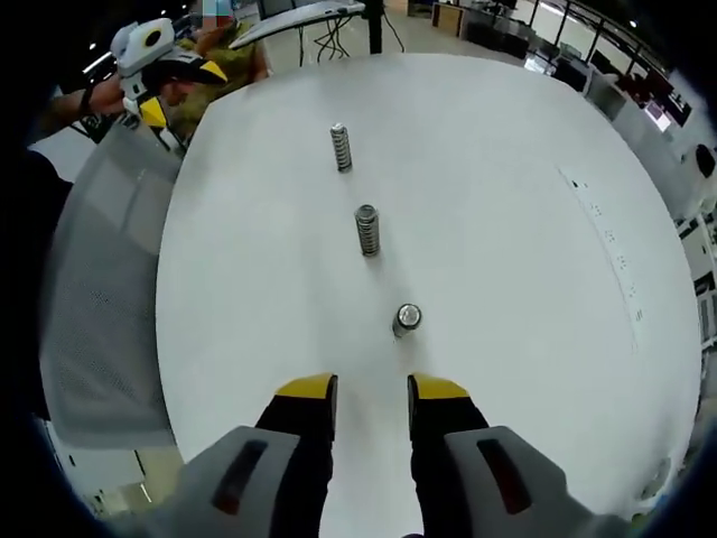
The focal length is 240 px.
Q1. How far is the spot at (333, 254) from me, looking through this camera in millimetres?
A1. About 206 millimetres

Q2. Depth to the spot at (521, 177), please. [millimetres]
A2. About 234 millimetres

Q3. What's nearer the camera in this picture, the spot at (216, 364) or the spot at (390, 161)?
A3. The spot at (216, 364)

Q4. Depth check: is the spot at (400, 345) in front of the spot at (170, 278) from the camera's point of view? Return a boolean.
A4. True

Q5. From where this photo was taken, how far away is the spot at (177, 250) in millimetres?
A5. About 220 millimetres

